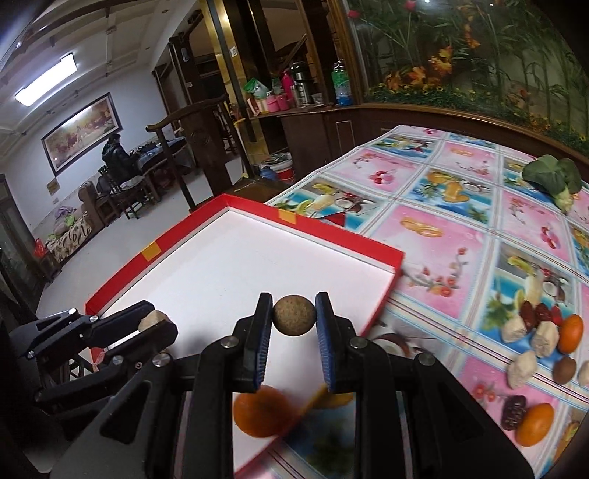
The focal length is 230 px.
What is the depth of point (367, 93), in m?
1.118
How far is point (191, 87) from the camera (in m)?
2.563
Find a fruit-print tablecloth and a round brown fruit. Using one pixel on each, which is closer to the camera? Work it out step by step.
Fruit-print tablecloth: at (459, 235), depth: about 19.9 cm
Round brown fruit: at (294, 320), depth: about 10.7 cm
Depths: 10.7 < 19.9
Answer: round brown fruit
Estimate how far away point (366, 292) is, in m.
0.177
